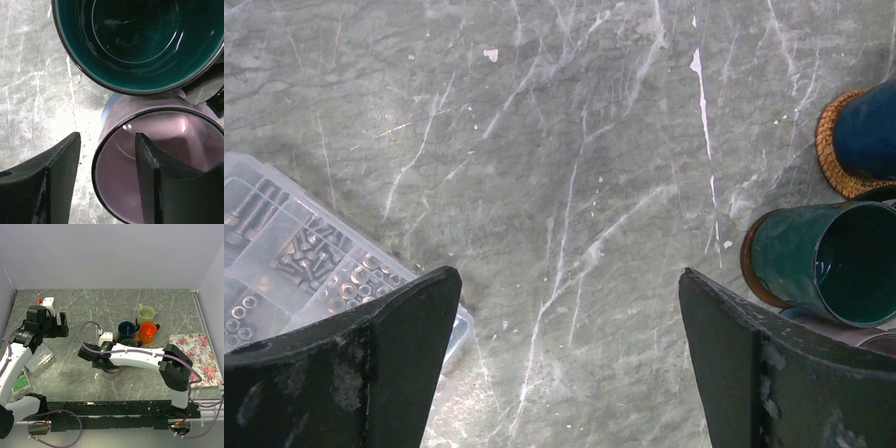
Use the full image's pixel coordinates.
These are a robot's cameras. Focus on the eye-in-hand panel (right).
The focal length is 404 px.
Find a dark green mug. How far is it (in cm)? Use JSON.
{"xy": [832, 261], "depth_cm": 36.1}
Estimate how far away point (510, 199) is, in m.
0.332
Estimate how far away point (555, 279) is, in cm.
33.7
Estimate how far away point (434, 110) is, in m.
0.324
